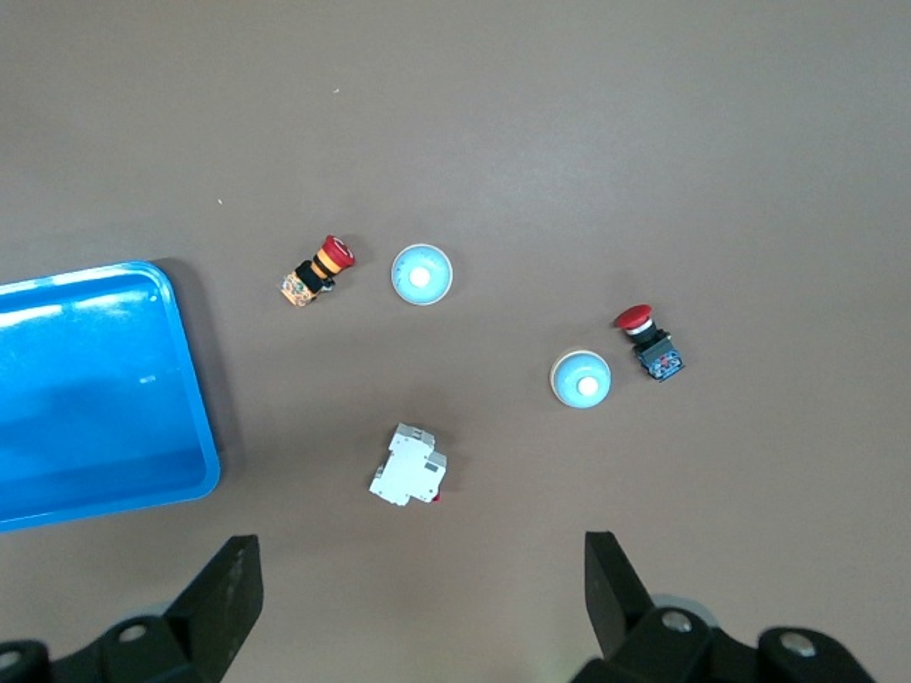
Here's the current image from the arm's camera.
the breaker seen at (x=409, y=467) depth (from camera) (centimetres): 59.1
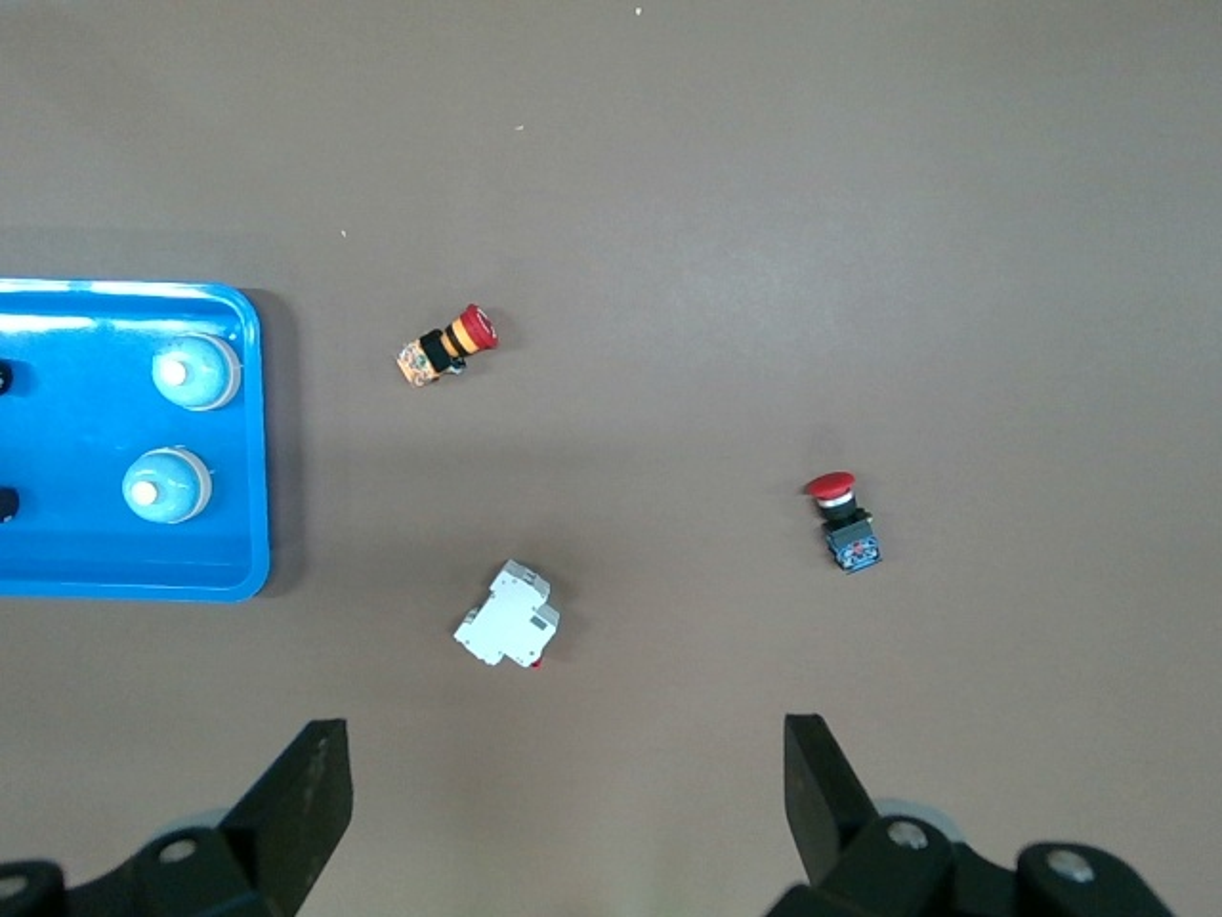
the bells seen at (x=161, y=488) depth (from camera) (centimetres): 59.6
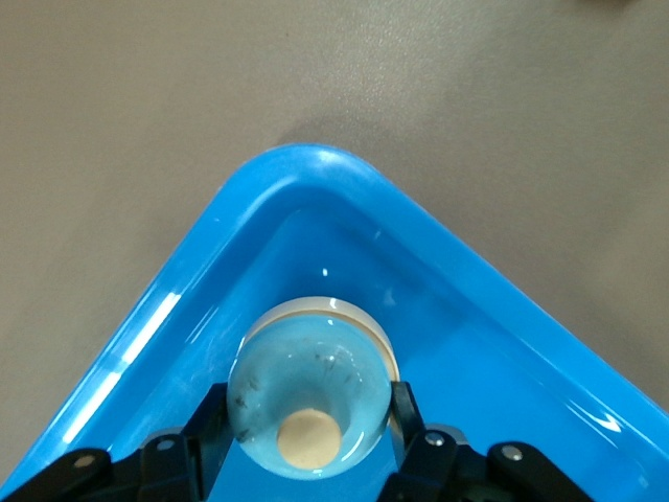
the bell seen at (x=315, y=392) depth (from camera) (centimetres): 12.1
